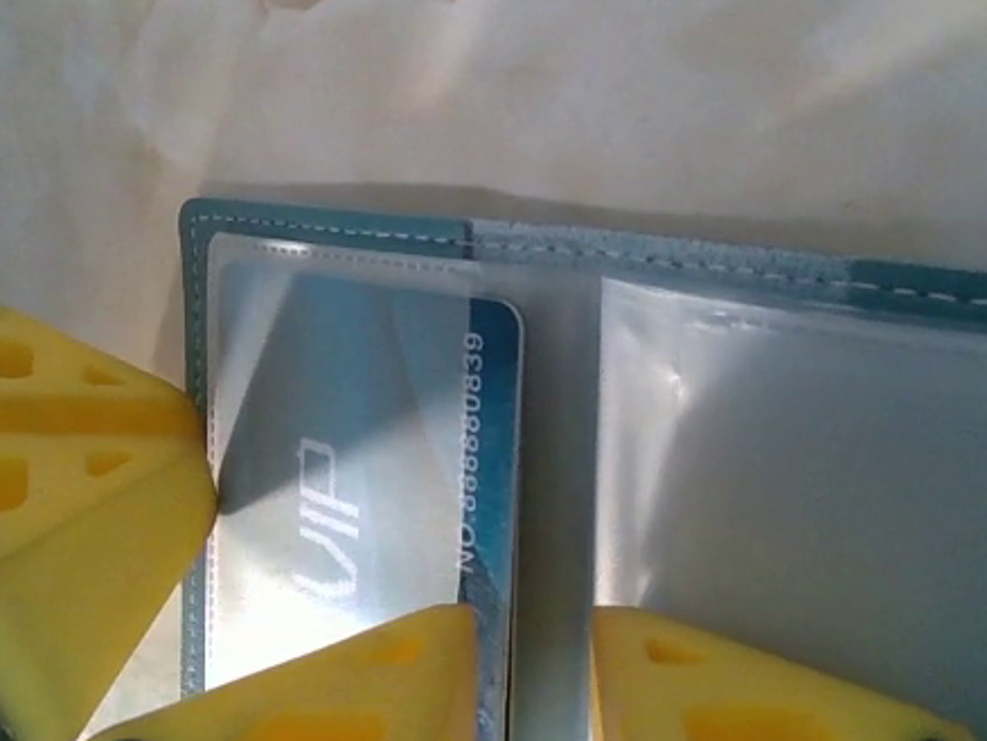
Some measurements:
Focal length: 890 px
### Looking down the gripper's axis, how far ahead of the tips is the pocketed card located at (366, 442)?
2.4 cm more.

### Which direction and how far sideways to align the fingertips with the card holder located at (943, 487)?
3.6 cm right.

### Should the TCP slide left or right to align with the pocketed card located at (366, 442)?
Left, no doubt.

